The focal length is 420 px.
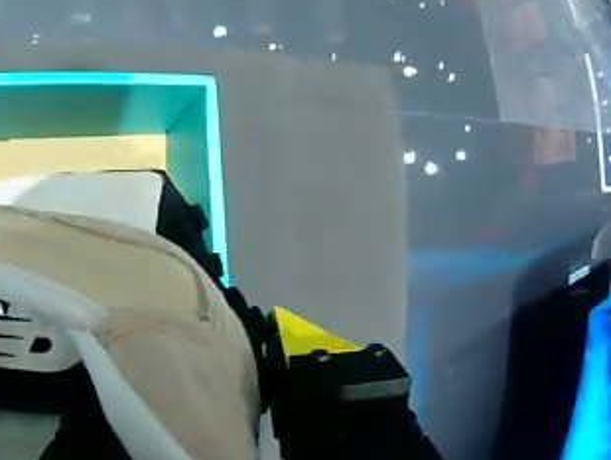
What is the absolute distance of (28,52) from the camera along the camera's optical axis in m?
0.29

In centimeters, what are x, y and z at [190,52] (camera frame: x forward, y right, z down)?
(37.2, -11.1, -17.3)

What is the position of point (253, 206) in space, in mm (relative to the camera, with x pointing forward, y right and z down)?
(409, -51, -23)

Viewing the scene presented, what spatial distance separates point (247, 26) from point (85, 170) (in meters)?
0.23

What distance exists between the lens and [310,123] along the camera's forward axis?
43.9 centimetres

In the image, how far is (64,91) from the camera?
20.9 cm

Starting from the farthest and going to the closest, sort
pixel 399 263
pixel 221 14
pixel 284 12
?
1. pixel 399 263
2. pixel 284 12
3. pixel 221 14

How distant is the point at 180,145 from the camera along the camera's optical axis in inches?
11.97

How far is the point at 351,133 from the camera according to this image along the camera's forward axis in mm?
465

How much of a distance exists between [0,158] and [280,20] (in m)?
0.33

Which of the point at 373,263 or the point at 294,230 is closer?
the point at 294,230

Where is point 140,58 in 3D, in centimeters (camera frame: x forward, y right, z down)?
(34.8, -15.3, -16.0)

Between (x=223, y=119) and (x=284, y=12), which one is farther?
(x=284, y=12)

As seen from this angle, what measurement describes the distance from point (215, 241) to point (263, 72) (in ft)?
0.78

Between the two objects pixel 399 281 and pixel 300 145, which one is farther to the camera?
pixel 399 281

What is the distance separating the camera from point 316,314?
449mm

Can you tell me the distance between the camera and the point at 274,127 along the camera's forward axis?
0.42 meters

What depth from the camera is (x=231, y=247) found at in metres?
0.40

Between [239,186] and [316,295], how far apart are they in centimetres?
14.4

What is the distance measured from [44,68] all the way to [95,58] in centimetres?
5.0

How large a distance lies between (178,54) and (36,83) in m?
0.20

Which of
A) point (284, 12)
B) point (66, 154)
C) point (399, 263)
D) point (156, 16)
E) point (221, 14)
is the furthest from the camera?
point (399, 263)

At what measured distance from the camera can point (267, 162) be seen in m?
0.41
